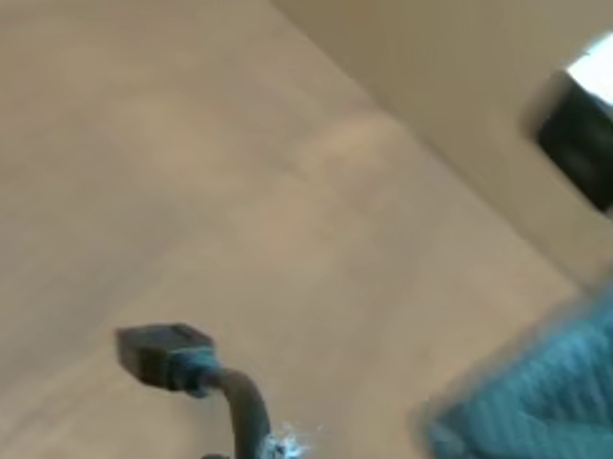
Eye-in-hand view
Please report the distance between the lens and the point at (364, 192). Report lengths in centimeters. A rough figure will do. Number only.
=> 70
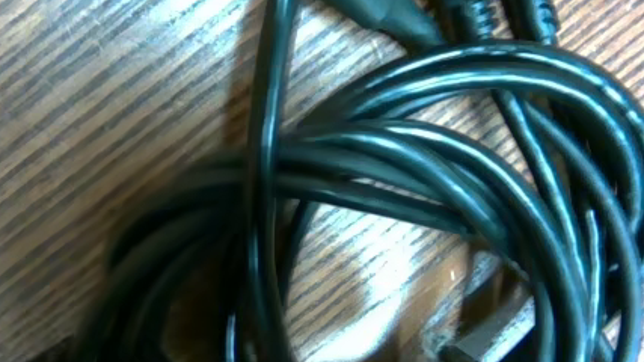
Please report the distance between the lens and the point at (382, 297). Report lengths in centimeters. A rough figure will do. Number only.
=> 12
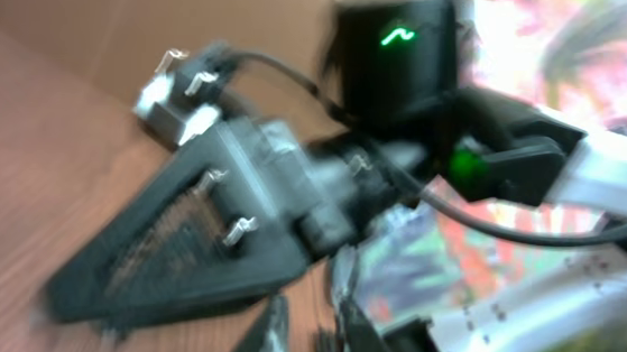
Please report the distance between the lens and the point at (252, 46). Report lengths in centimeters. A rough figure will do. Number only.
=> 75
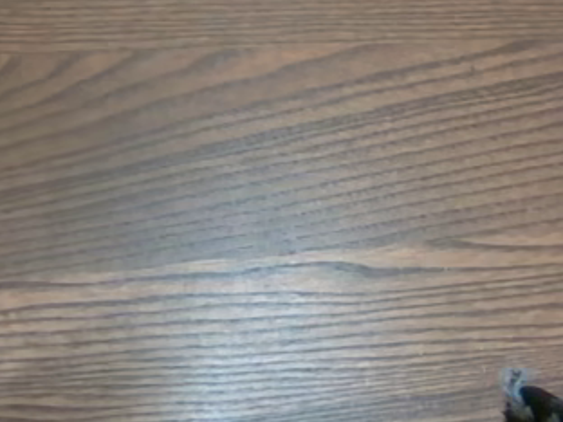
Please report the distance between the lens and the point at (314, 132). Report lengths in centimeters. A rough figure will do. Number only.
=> 32
